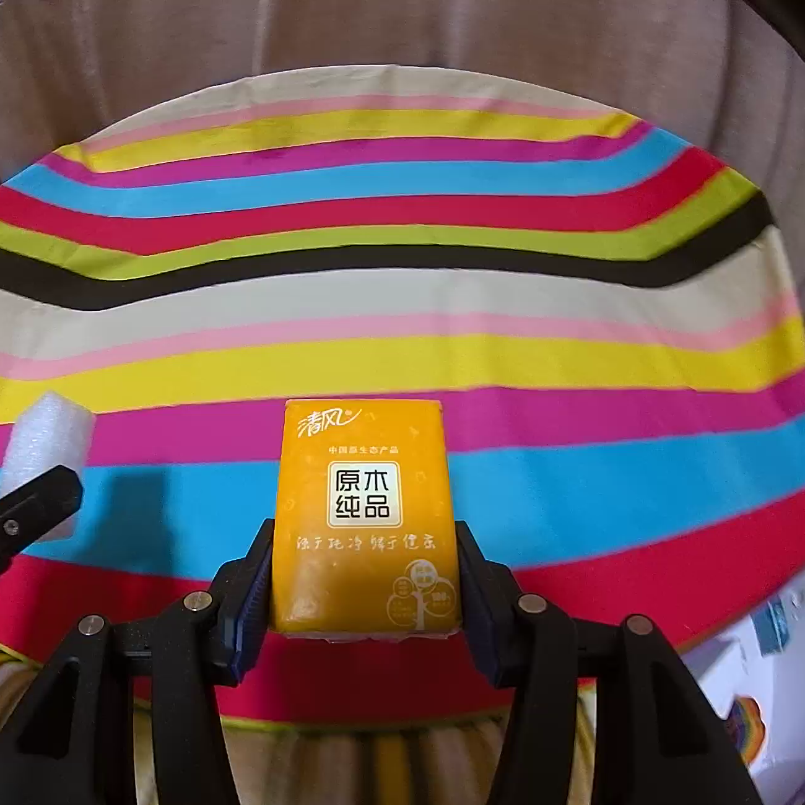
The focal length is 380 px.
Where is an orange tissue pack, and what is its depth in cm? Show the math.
Location: (364, 532)
Edge pixels: (275, 519), (452, 519)
Apparent size = 452 − 275 = 177 px
Physical size ≈ 4.7 cm
Distance = focal length × physical size / apparent size = 380 × 4.7 / 177 = 10.1 cm
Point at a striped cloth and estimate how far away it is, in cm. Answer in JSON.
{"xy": [529, 258], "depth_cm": 29.5}
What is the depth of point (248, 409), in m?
0.211
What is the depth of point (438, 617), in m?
0.082
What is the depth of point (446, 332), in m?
0.239
